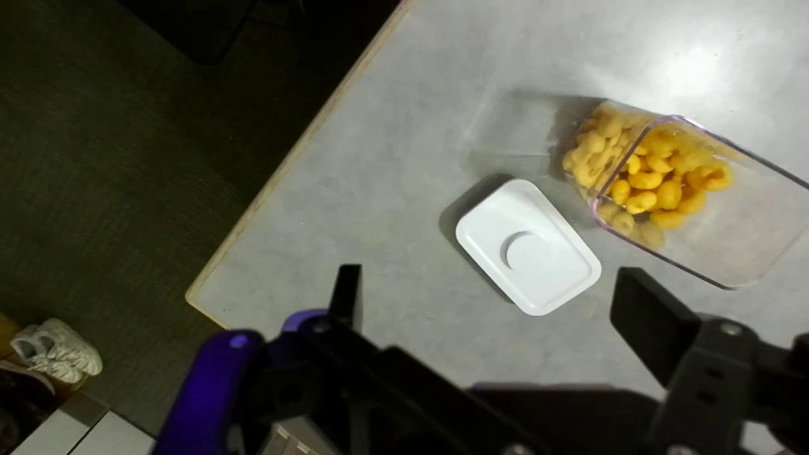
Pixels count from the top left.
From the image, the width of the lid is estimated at 107 mm.
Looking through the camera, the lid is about 537 mm away.
